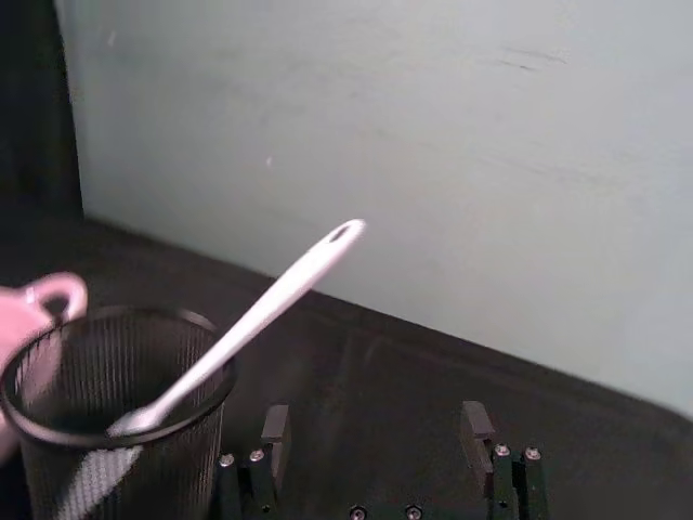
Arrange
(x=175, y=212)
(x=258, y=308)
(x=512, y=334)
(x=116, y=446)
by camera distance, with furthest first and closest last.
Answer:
(x=175, y=212) → (x=512, y=334) → (x=258, y=308) → (x=116, y=446)

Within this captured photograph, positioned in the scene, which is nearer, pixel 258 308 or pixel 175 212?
pixel 258 308

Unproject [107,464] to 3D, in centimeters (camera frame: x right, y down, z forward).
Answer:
(-9.5, 8.1, 16.8)

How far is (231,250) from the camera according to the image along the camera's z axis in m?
0.85

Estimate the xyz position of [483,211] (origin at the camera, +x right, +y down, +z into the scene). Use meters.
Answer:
(0.221, -0.078, 0.683)

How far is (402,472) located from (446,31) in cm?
57.4

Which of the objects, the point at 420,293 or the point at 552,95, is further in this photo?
the point at 420,293

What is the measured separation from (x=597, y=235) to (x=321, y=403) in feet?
1.76

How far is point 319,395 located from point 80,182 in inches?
31.59

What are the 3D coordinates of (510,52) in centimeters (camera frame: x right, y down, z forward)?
(23.0, -29.1, 59.1)

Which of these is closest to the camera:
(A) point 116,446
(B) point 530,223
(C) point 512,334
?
(A) point 116,446

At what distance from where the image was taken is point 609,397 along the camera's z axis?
0.39m

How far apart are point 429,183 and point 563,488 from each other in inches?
18.97

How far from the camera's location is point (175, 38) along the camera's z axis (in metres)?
0.72

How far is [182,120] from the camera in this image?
77.1cm

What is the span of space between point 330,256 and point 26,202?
50.3cm

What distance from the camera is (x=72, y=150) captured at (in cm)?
82.7

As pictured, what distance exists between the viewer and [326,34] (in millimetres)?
647

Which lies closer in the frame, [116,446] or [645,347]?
[116,446]

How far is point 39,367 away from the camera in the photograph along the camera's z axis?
0.20 meters

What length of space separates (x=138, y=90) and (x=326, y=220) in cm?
42.0

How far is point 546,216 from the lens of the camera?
0.66 metres

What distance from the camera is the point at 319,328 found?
1.307 feet
